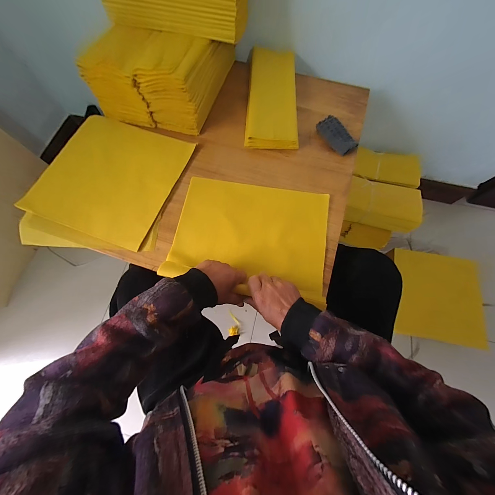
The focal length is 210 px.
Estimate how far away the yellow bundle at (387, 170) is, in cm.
76.5
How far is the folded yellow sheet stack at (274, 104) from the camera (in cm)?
55.4
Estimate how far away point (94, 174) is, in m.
0.50
